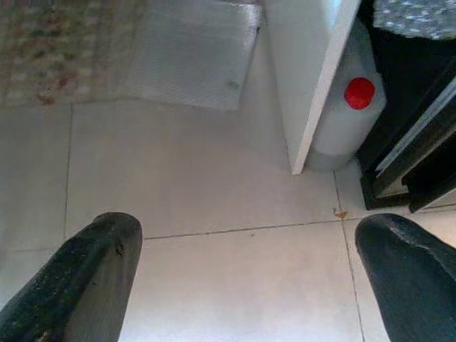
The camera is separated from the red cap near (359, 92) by 19.7in.
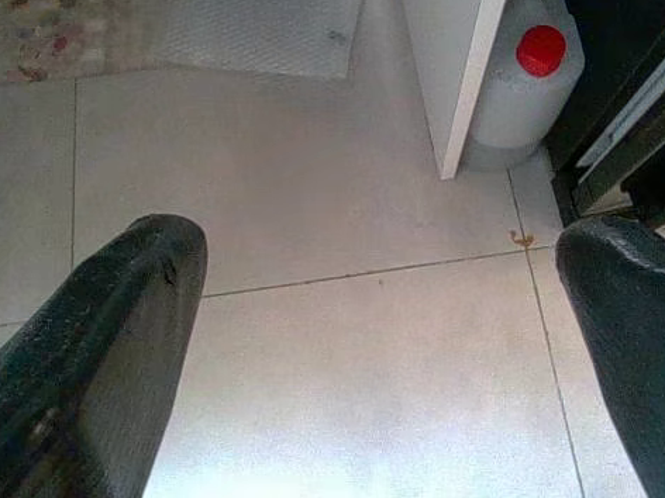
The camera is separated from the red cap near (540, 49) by 20.0in.
